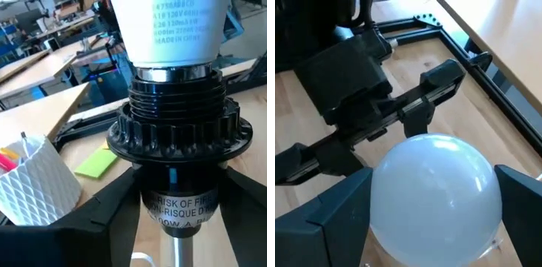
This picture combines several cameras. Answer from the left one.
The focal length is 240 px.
(1) distance camera the black socket at (177, 141)
Solution: Approximately 0.078 m.
(2) Quick one: depth of the point at (23, 51)?
Solution: Roughly 4.039 m from the viewpoint.
(3) From the camera's point of view, which is nearer: the point at (165, 239) or the point at (16, 205)?
Solution: Going with the point at (165, 239).
(4) Let me know the depth of the point at (265, 77).
Solution: Roughly 0.511 m from the viewpoint.
(5) the depth at the point at (65, 204)?
Solution: Its depth is about 0.403 m.
(6) How far does the point at (61, 95) lie from the point of view of this shot?
Solution: Looks like 1.211 m.
